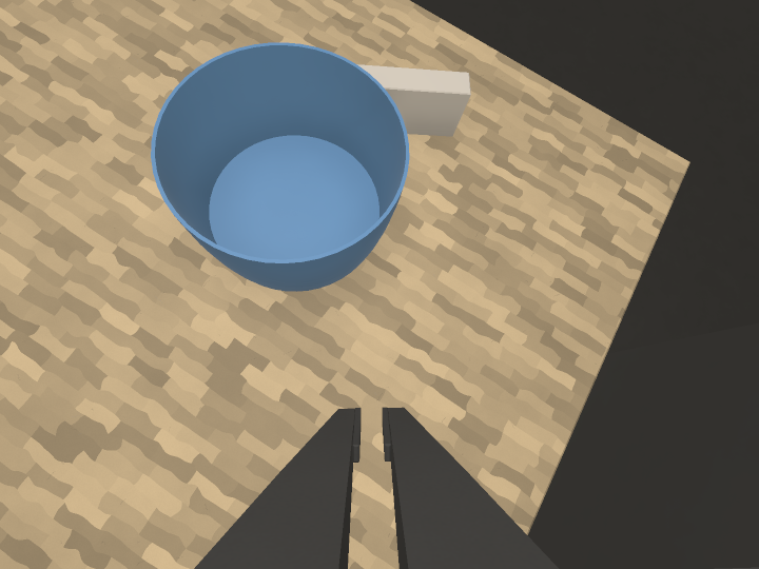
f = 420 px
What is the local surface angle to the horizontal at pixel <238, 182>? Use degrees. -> 0
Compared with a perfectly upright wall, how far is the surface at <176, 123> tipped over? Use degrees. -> 1
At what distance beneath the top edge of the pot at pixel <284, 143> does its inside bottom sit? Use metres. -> 0.085
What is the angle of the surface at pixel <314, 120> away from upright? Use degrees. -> 8
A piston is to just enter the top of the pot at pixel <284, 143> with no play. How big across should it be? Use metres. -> 0.148
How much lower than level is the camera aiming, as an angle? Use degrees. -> 73
